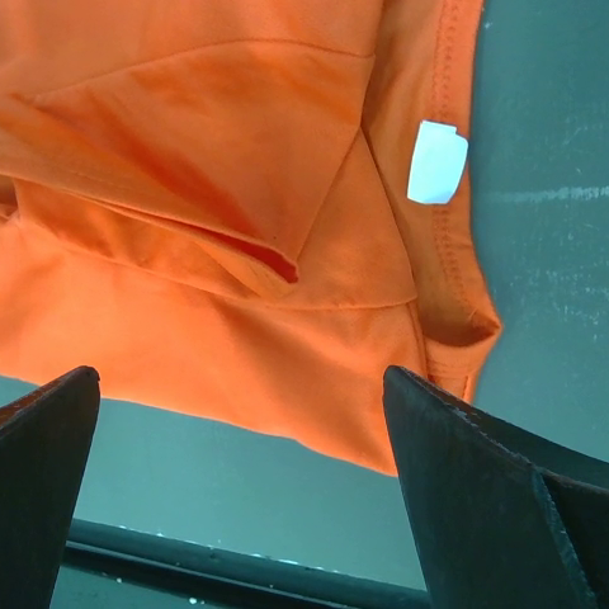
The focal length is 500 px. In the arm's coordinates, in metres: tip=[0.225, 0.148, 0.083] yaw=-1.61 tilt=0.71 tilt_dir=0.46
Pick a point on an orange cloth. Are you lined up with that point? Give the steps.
Orange cloth: at (180, 216)
Where the gripper would land if lowered vertically: (298, 323)
Offset right in the picture ≈ -0.037 m
Offset up in the picture ≈ 0.044 m
Picture right, in the arm's axes = (cos(yaw), sin(yaw)) = (cos(-1.61), sin(-1.61)) = (-0.039, -0.999)
Picture up, in the arm's axes = (-sin(yaw), cos(yaw)) = (0.999, -0.039)
Move = offset right * picture right + offset up * picture up = -0.037 * (-0.039, -0.999) + 0.044 * (0.999, -0.039) = (0.045, 0.035) m
New position = tip + move = (0.225, 0.148) + (0.045, 0.035) = (0.270, 0.183) m
Distance to move = sqrt(0.045^2 + 0.035^2) = 0.057 m
Lined up (within 0.02 m)? 0.057 >= 0.02, so no
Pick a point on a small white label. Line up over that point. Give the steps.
Small white label: at (439, 152)
Where the gripper would land if lowered vertically: (298, 323)
Offset right in the picture ≈ 0.047 m
Offset up in the picture ≈ 0.066 m
Picture right, in the arm's axes = (cos(yaw), sin(yaw)) = (cos(-1.61), sin(-1.61)) = (-0.039, -0.999)
Picture up, in the arm's axes = (-sin(yaw), cos(yaw)) = (0.999, -0.039)
Move = offset right * picture right + offset up * picture up = 0.047 * (-0.039, -0.999) + 0.066 * (0.999, -0.039) = (0.064, -0.050) m
New position = tip + move = (0.225, 0.148) + (0.064, -0.050) = (0.289, 0.098) m
Distance to move = sqrt(0.064^2 + (-0.050)^2) = 0.081 m
Lined up to begin with (within 0.02 m)? 0.081 >= 0.02, so no
